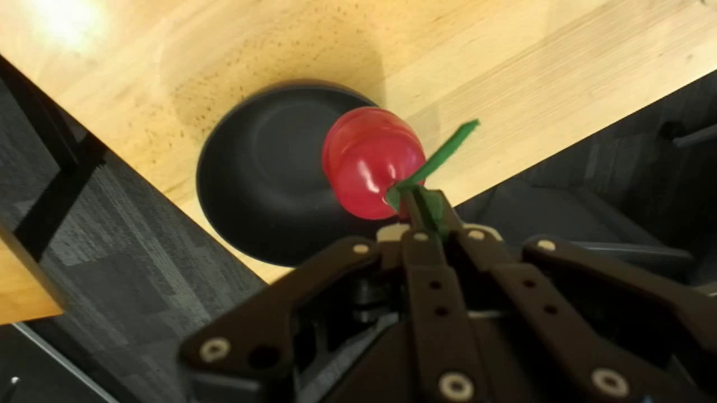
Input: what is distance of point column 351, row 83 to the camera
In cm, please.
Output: 34 cm.
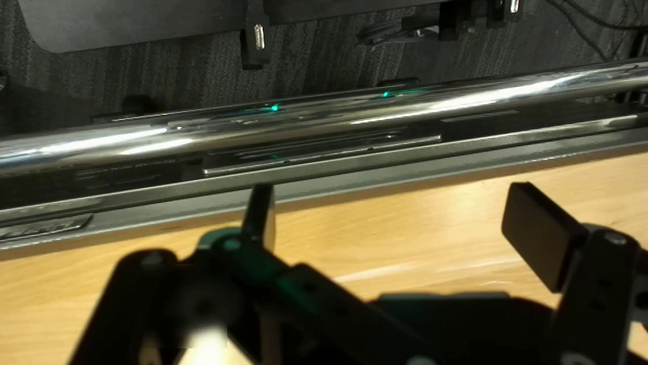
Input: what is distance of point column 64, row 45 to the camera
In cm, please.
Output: 32 cm.
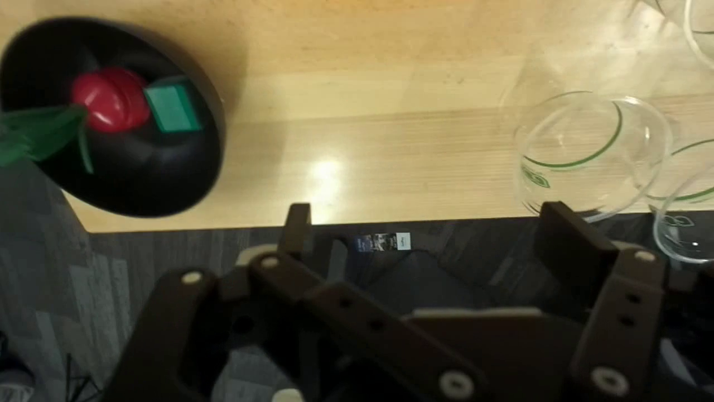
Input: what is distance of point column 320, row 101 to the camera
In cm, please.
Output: 36 cm.
